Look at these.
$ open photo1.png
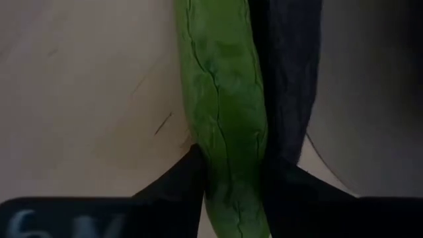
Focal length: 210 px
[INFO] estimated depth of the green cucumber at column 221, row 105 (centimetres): 8.6
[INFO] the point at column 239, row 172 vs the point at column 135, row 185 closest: point at column 239, row 172
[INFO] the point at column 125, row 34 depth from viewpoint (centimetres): 10.7
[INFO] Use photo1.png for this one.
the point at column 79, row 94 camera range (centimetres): 10.5
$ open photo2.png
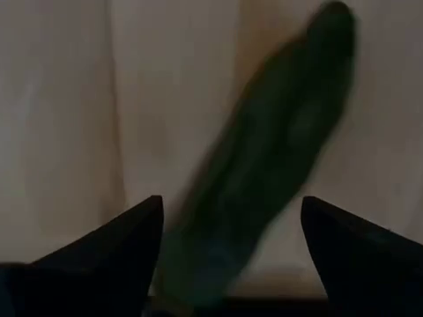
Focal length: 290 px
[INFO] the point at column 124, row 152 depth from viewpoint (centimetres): 13.1
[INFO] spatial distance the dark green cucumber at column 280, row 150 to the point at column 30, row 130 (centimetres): 11.1
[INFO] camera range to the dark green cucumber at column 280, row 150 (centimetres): 12.6
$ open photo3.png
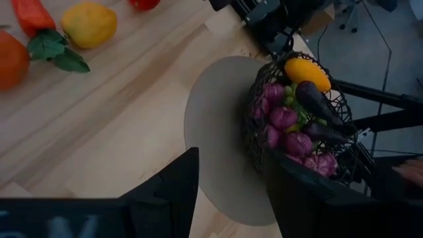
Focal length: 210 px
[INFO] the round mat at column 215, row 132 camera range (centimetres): 42.3
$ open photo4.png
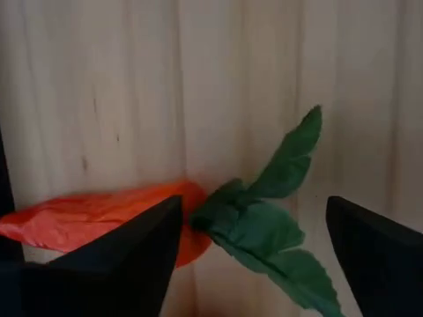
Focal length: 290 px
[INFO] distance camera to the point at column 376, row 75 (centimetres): 10.7
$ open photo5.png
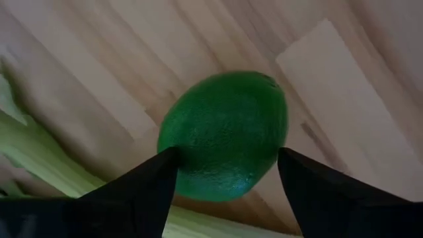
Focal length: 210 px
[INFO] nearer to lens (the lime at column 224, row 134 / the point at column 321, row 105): lime at column 224, row 134
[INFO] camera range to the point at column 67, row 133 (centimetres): 16.6
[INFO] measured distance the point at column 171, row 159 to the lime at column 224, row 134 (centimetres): 2.6
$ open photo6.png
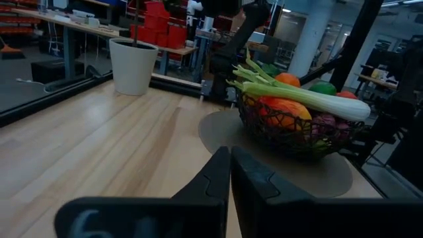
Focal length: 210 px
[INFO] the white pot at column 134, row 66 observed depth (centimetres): 57.8
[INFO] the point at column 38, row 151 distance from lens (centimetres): 33.1
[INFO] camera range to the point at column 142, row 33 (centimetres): 202.0
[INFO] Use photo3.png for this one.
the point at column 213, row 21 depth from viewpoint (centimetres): 48.6
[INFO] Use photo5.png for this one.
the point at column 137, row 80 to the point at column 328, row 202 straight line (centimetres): 13.6
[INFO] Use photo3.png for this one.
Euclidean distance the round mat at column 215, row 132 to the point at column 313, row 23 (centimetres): 252.1
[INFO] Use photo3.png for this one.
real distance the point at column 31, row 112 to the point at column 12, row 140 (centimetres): 4.0
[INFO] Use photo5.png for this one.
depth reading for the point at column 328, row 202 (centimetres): 7.0
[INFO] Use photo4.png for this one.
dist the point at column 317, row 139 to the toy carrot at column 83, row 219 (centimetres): 10.7
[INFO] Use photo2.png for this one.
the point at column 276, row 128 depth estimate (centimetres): 12.1
